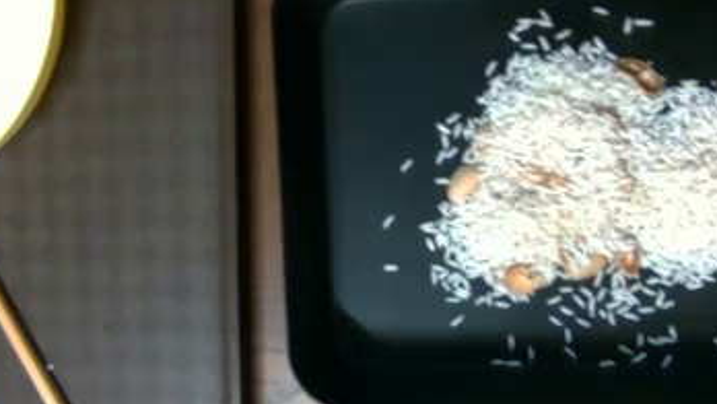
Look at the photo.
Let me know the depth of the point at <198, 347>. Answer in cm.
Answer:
32.2 cm
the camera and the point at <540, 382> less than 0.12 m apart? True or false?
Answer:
False
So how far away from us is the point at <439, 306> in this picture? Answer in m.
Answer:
0.298 m
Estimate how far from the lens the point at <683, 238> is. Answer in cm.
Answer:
27.5 cm
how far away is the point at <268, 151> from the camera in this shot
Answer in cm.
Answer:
31.5 cm
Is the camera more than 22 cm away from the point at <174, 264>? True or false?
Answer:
True
